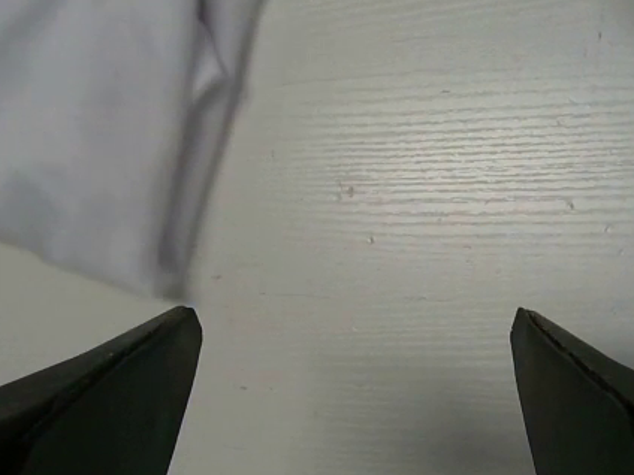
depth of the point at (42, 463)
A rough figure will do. Its depth is about 8 centimetres.
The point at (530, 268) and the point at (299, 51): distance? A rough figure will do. About 14 centimetres, straight-line.
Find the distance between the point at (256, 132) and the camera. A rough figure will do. I'd say 27 centimetres.
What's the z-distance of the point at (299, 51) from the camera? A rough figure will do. I'd estimate 27 centimetres.
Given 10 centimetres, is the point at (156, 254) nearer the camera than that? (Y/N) N
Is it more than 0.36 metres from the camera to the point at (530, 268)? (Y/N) N
